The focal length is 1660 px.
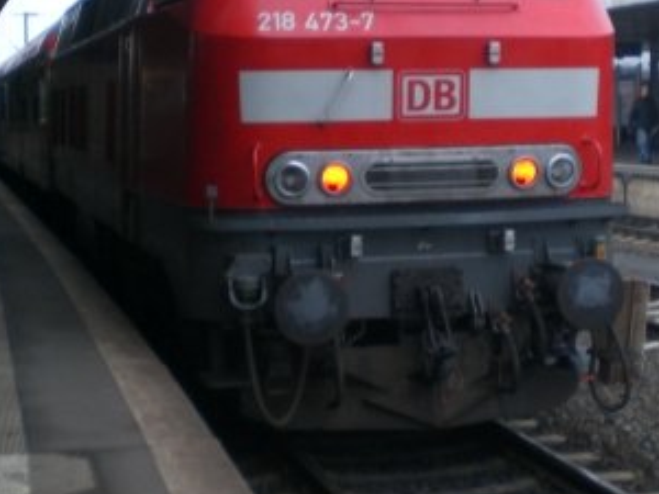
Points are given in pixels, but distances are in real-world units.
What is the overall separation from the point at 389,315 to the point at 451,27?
1495 millimetres

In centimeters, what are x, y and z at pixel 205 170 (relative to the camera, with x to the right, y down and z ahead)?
(-60, -37, 811)

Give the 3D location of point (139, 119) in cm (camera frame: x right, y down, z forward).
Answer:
(-112, -75, 981)

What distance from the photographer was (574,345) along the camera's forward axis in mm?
8334

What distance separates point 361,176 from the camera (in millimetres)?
8102

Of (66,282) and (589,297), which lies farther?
(66,282)

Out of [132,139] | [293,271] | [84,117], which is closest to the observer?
[293,271]

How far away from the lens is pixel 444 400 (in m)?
8.17

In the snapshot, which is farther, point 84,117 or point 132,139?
point 84,117

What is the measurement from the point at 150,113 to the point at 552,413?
117 inches

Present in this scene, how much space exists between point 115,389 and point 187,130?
1531 millimetres

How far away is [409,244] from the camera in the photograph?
8100 mm

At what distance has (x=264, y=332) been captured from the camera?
8.13 m

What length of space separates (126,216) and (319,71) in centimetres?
286

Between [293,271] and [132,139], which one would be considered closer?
[293,271]

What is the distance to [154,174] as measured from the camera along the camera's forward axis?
929 cm

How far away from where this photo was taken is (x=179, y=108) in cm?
852

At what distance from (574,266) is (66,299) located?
5574 millimetres

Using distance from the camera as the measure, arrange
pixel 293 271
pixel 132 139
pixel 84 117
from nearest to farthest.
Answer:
1. pixel 293 271
2. pixel 132 139
3. pixel 84 117

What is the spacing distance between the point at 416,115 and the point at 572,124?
88 centimetres

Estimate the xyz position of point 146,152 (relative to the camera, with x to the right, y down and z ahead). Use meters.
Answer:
(-1.05, -0.54, 9.60)

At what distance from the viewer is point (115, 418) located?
817cm

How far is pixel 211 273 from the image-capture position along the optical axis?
8.01 meters
